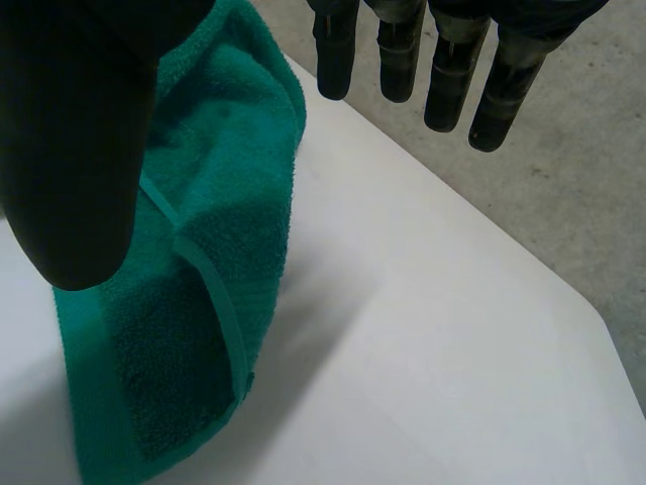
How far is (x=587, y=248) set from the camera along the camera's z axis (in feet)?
2.127

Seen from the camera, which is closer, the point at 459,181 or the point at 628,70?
the point at 628,70

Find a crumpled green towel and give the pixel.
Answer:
[203, 232]

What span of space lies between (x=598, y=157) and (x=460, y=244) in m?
0.264

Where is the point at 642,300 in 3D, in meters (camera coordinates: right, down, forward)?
(0.527, 0.100, 0.642)

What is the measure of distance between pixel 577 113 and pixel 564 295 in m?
0.280

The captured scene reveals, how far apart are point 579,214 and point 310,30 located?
1.826ft

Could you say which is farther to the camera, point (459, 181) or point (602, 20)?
point (459, 181)

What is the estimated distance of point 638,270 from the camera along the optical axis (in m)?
0.630

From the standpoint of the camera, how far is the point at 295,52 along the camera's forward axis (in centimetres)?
73.5

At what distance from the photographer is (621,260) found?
2.083 feet

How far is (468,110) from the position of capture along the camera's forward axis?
0.652m

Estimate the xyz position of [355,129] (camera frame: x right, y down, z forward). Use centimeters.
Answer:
(5.8, -17.4, 63.4)

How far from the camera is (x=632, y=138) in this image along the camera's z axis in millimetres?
576

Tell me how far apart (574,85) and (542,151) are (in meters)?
0.101

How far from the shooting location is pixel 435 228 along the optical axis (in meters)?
0.548

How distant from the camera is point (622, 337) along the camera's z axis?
26.40 inches
